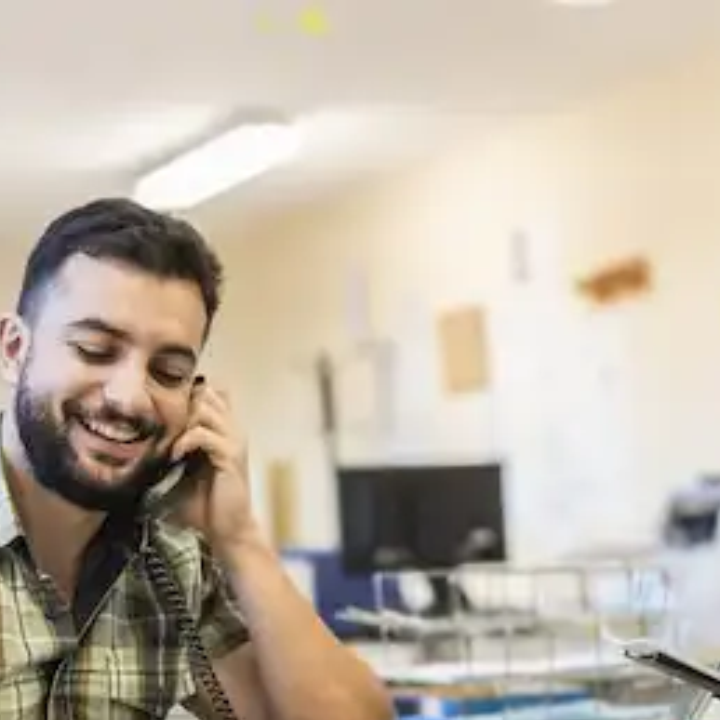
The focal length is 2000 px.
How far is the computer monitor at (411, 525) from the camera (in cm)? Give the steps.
Opposite edges: (338, 518), (503, 511)
Actual size ≈ 36.4 cm
Size in the image = √((503 − 338)² + (518 − 511)²) = 165 px
Depth = focal length × actual size / size in the image = 2000 × 36.4 / 165 = 441.2 cm
